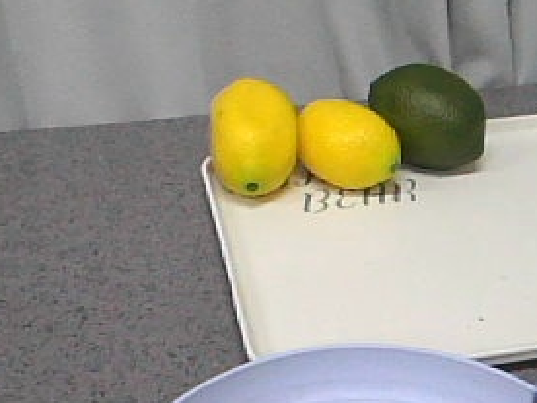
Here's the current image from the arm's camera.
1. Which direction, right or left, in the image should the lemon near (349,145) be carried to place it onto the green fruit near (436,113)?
Right
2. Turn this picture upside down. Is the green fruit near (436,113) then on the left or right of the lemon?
Left
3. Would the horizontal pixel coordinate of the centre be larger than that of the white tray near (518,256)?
No
